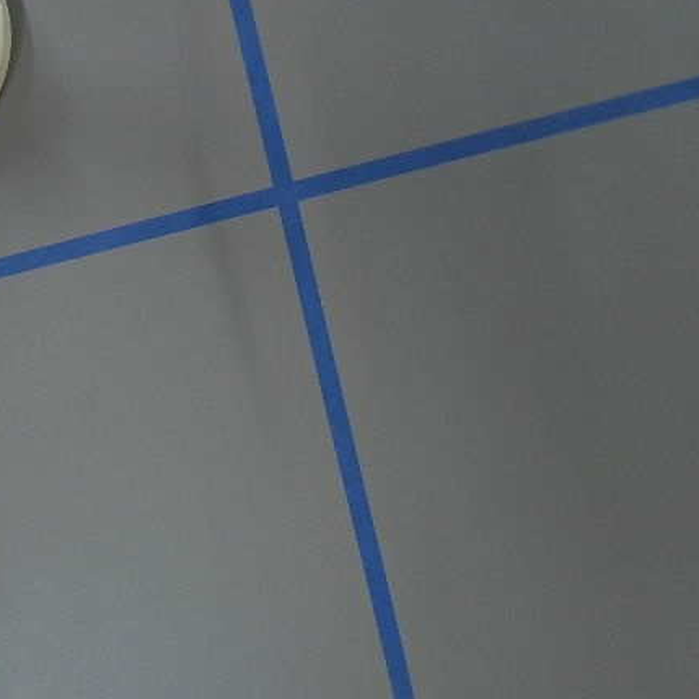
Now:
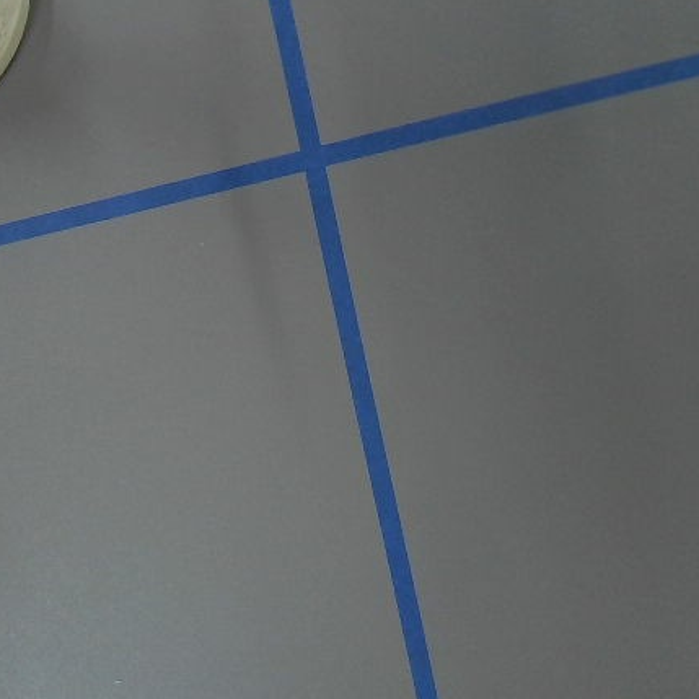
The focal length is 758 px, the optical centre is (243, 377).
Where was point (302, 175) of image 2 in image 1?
[275, 210]
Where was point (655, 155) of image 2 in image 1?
[611, 186]
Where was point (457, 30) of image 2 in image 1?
[419, 70]
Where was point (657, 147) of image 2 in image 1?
[612, 178]
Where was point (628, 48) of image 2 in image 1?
[582, 84]
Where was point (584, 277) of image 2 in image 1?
[546, 303]
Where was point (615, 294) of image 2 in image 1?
[576, 318]
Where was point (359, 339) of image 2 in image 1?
[333, 366]
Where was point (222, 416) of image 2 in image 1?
[202, 442]
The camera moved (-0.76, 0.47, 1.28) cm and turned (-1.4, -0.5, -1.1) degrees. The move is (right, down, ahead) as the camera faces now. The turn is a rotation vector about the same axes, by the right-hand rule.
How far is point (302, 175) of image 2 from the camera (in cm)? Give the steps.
In image 1: (275, 210)
Lens distortion: small
Corrected for the turn = (275, 210) rotated by (1.4, 0.5, 1.1) degrees = (285, 191)
Shift in x = 285 - 302 = -17 px
Pixels from centre = 285 - 243 = 42 px
Depth = (focal length * move right - pixels from centre * move ahead) / shift = (758 * (-0.76) - 42 * 1.28) / (-17) = (-576.08 - 53.76) / (-17) = -629.84 / (-17) = 37.0 cm
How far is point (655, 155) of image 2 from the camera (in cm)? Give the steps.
In image 1: (611, 186)
Lens distortion: small
Corrected for the turn = (611, 186) rotated by (1.4, 0.5, 1.1) degrees = (625, 173)
Shift in x = 625 - 655 = -30 px
Pixels from centre = 625 - 243 = 382 px
Depth = (focal length * move right - pixels from centre * move ahead) / shift = (758 * (-0.76) - 382 * 1.28) / (-30) = (-576.08 - 488.96) / (-30) = -1065.04 / (-30) = 35.5 cm
